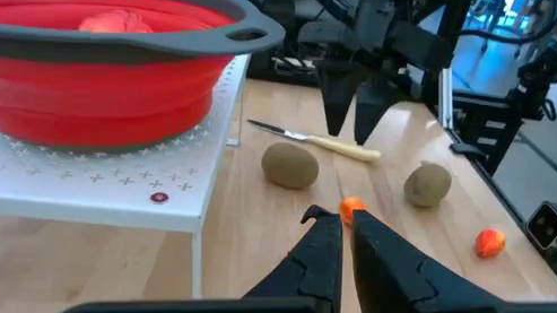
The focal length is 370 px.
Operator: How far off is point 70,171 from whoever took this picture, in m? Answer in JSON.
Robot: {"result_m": 0.215}
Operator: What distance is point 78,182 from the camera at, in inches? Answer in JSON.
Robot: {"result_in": 8.2}
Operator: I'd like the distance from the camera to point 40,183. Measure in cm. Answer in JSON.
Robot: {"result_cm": 20.4}
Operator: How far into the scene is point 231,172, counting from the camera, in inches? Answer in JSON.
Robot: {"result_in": 18.6}
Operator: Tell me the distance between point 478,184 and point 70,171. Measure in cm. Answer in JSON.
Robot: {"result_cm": 51.7}
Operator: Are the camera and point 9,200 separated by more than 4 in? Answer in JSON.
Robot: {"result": true}
